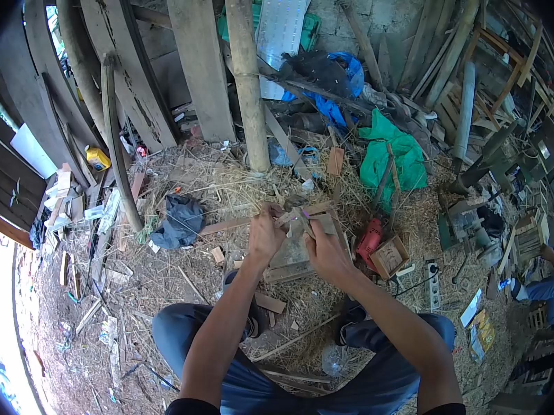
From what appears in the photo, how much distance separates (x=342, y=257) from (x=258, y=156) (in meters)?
0.578

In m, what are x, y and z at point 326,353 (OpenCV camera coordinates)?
(0.178, 0.521, 0.618)

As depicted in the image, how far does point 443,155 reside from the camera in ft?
3.110

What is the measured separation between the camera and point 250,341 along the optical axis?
0.678 m

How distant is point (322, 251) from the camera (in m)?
0.362

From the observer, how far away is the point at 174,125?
98.0 centimetres

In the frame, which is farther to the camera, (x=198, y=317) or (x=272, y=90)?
(x=272, y=90)

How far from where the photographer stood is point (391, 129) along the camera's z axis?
781 millimetres

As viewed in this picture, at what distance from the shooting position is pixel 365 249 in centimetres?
72.0

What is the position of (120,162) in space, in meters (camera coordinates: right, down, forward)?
(-0.626, -0.186, 0.674)

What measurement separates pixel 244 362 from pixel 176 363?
5.68 inches

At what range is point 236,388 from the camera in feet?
0.964

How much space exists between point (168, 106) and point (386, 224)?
1174mm

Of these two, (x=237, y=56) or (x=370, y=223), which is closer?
(x=237, y=56)

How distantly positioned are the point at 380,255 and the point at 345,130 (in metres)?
0.575

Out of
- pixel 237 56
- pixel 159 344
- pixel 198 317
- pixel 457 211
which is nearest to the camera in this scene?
pixel 159 344

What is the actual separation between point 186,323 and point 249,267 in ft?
0.507

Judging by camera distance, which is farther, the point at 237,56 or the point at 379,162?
the point at 379,162

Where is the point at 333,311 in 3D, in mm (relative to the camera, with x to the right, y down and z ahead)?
(208, 382, 697)

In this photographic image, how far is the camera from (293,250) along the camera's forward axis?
0.572 metres

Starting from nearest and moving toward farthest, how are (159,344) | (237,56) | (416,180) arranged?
(159,344) < (237,56) < (416,180)

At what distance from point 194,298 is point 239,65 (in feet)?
2.780

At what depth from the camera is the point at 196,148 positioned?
3.310ft
